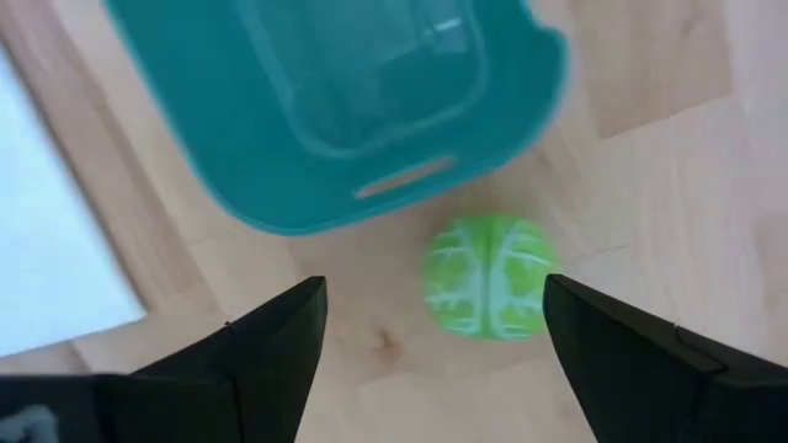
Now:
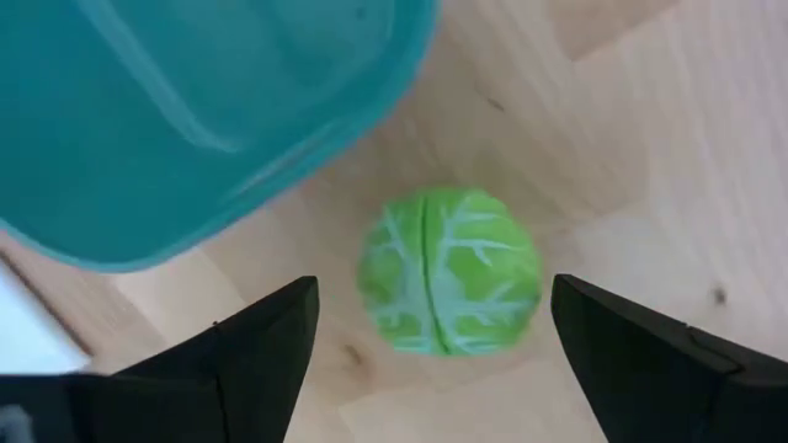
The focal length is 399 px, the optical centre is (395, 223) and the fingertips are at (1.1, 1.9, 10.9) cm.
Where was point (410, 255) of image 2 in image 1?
[475, 258]
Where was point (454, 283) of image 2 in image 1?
[505, 282]
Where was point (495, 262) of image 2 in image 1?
[534, 271]
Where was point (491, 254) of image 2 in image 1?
[533, 265]
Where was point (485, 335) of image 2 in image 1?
[520, 326]
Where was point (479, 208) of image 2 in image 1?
[527, 231]
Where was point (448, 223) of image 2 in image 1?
[507, 238]
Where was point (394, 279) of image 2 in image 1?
[459, 274]
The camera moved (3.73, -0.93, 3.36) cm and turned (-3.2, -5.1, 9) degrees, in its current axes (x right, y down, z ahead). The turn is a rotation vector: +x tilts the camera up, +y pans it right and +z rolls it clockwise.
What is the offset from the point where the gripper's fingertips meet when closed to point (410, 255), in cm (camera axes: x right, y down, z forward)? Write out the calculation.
In image 1: (475, 258)
Lens distortion: small
With the camera's turn undone = (475, 258) rotated by (3.2, 5.1, -9) degrees = (515, 220)
Parallax in x = 515 - 410 = 105 px
Pixels from centre = 515 - 395 = 120 px
Depth = (focal length * move right - pixels from centre * move ahead) / parallax = (399 * 3.73 - 120 * 3.36) / 105 = (1488.27 - 403.2) / 105 = 1085.07 / 105 = 10.3 cm
Right of the camera = (x - centre x) * depth / focal length = (410 - 395) * 10.3 / 399 = 0.4 cm
Down from the camera = (y - centre y) * depth / focal length = (255 - 223) * 10.3 / 399 = 0.8 cm
Offset = (right, down, depth) - fingertips = (0.4, 0.8, 10.3) - (1.1, 1.9, 10.9) = (-0.7, -1.1, -0.6) cm
Between the fingers? maybe
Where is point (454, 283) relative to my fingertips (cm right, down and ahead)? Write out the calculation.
In image 1: (505, 282)
Lens distortion: small
With the camera's turn undone = (505, 282) rotated by (3.2, 5.1, -9) degrees = (550, 240)
Parallax in x = 550 - 454 = 96 px
Pixels from centre = 550 - 395 = 155 px
Depth = (focal length * move right - pixels from centre * move ahead) / parallax = (399 * 3.73 - 155 * 3.36) / 96 = (1488.27 - 520.8) / 96 = 967.47 / 96 = 10.1 cm
Right of the camera = (x - centre x) * depth / focal length = (454 - 395) * 10.1 / 399 = 1.5 cm
Down from the camera = (y - centre y) * depth / focal length = (283 - 223) * 10.1 / 399 = 1.5 cm
Offset = (right, down, depth) - fingertips = (1.5, 1.5, 10.1) - (1.1, 1.9, 10.9) = (0.4, -0.4, -0.8) cm
Between the fingers? yes
